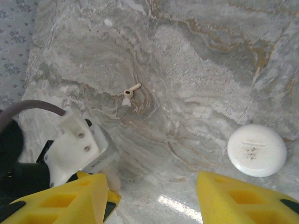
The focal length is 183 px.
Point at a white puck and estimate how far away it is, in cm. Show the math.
Pixel: (257, 149)
Edge pixels: (248, 175), (265, 126)
Span in pixels = √((265 − 248)² + (175 − 126)²) = 52 px
Physical span ≈ 4.8 cm
Depth = focal length × physical span ÷ span in pixels = 183 × 4.8 ÷ 52 = 16.9 cm
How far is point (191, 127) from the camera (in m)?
0.23
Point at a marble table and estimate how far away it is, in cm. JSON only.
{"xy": [210, 70], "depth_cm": 22.3}
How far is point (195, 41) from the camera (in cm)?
24.0
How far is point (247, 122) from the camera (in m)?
0.19
